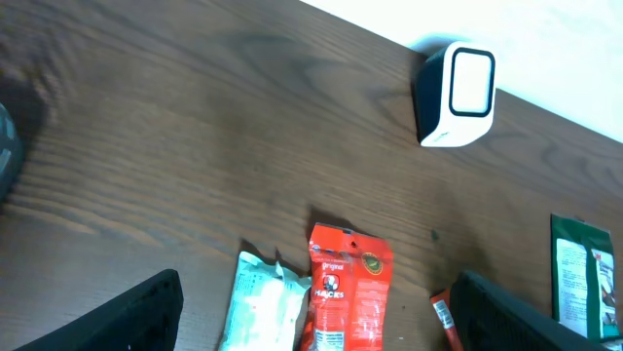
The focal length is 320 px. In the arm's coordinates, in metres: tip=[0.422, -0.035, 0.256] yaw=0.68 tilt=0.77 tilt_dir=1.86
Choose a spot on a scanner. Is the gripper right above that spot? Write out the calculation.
Scanner: pixel (458, 94)
Where the gripper would land: (224, 263)
Offset right in the image ≈ 0.261 m
Offset up in the image ≈ 0.208 m
Image right, in the arm's axes = (cos(yaw), sin(yaw)) = (cos(0.68), sin(0.68)) = (0.778, 0.629)
Image up, in the arm's axes = (-sin(yaw), cos(yaw)) = (-0.629, 0.778)
Move = offset right · image right + offset up · image up = 0.261 · (0.778, 0.629) + 0.208 · (-0.629, 0.778) = (0.072, 0.326) m
New position = tip + move = (0.422, -0.035) + (0.072, 0.326) = (0.494, 0.291) m
Length of the move = √(0.072² + 0.326²) = 0.334 m
Lined up (within 0.02 m)? 0.334 ≥ 0.02, so no
